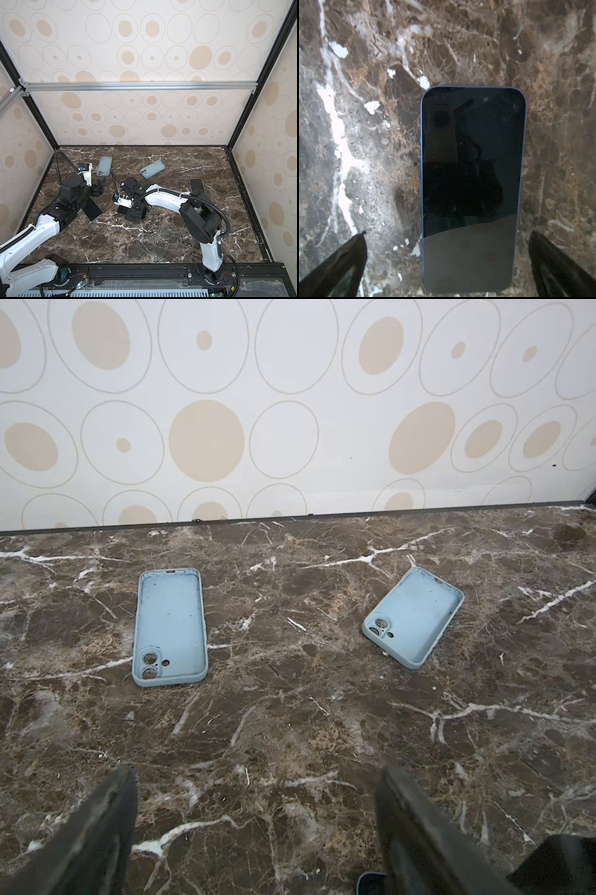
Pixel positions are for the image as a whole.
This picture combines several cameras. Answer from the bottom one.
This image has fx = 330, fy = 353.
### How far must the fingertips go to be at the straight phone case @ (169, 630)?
29 cm

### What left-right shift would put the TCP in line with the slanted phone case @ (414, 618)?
20 cm right

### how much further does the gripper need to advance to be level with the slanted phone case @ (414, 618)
29 cm

